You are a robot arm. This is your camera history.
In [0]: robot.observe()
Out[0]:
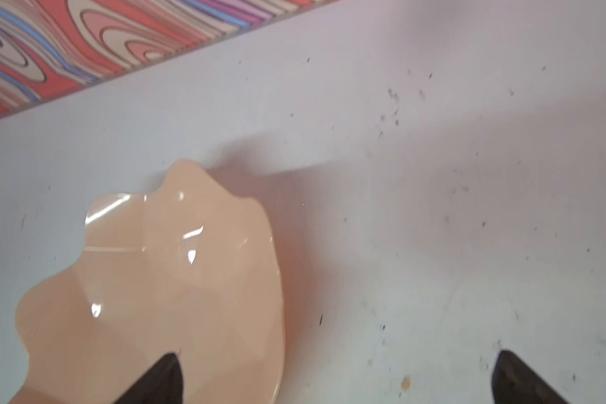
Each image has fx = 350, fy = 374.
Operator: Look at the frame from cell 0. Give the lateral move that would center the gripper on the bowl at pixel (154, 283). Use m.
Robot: In the left-right direction, the bowl at pixel (154, 283) is displaced from the claw by 0.161m left.
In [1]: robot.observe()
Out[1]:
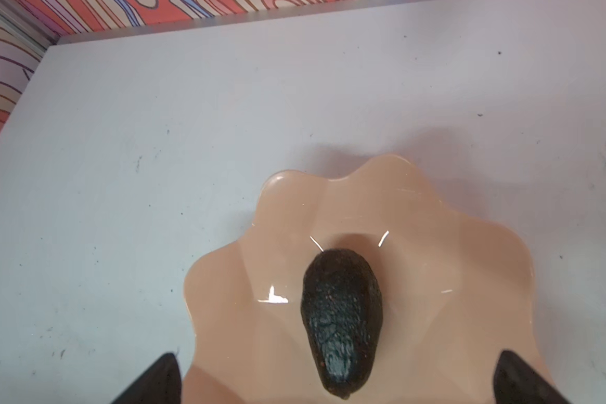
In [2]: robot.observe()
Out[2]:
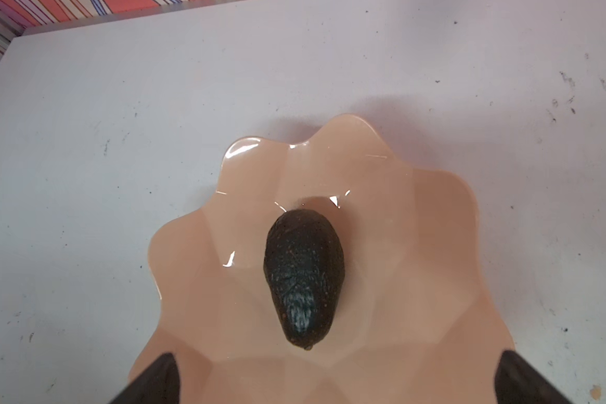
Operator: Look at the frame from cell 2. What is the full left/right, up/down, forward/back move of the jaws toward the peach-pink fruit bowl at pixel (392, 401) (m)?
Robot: The displacement from the fingertips to the peach-pink fruit bowl at pixel (392, 401) in the end-effector frame is 0.040m right, 0.139m down and 0.077m forward.
